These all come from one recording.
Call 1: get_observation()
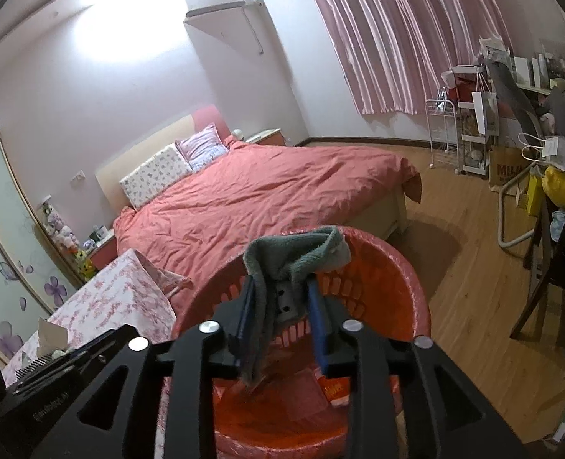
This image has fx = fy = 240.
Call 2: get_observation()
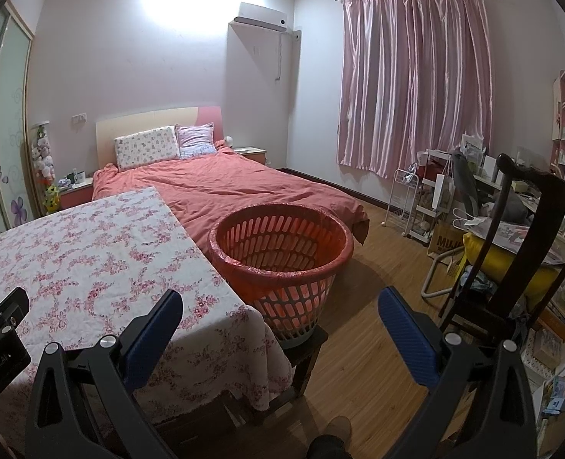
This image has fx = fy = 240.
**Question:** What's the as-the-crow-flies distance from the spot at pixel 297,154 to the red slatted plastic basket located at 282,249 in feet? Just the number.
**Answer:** 9.7

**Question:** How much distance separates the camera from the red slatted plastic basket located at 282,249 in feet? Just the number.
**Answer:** 2.0

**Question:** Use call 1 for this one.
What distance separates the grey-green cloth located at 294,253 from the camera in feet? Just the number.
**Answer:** 0.4

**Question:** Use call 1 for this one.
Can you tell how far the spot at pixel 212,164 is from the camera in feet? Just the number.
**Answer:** 6.8

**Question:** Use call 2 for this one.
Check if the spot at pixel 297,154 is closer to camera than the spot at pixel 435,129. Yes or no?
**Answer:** no

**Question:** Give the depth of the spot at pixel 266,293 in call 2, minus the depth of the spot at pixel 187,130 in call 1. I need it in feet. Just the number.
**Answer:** -6.0

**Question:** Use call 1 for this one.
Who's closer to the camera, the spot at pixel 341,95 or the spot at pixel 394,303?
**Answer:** spot at pixel 394,303

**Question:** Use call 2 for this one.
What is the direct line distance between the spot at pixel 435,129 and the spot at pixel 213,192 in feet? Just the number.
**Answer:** 6.6

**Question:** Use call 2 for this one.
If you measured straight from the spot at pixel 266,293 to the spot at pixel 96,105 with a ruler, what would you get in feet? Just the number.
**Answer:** 8.6

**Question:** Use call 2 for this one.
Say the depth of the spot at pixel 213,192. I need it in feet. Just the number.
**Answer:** 4.5

